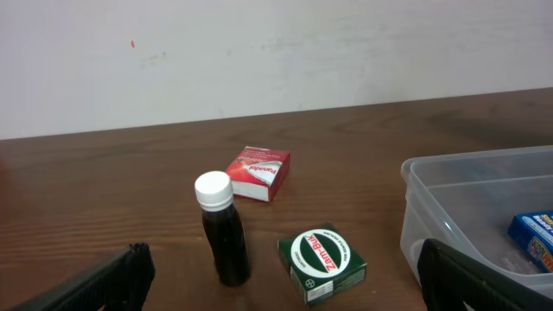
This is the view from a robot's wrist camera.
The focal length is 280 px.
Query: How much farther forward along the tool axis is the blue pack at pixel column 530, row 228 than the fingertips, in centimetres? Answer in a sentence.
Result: Projected onto the approach axis, the distance from the fingertips to the blue pack at pixel column 530, row 228 comes to 13.5cm.
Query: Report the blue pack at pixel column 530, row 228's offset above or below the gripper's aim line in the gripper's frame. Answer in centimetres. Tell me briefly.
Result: The gripper should go 10.4cm down.
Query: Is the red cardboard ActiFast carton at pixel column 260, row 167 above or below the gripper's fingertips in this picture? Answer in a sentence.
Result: The red cardboard ActiFast carton at pixel column 260, row 167 appears above the gripper's fingertips in the picture.
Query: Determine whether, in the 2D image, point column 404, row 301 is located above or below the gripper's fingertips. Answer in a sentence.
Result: Point column 404, row 301 appears below the gripper's fingertips in the 2D image.
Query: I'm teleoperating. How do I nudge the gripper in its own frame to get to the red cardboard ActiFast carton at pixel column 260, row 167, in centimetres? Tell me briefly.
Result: Go 2.5cm left, 10.8cm down and 26.3cm forward.
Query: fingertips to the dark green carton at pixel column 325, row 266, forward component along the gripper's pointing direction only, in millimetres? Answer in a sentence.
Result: The along-axis distance from the fingertips to the dark green carton at pixel column 325, row 266 works out to 111mm.
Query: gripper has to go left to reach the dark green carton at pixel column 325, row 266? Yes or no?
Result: No.
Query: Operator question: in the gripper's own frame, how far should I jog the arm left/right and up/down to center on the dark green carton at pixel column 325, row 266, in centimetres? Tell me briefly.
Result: You'd move 4.2cm right and 12.7cm down.
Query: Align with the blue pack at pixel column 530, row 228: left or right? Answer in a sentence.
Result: To center on the blue pack at pixel column 530, row 228, the arm must translate right.
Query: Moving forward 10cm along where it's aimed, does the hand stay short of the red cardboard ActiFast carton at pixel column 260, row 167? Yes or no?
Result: Yes.
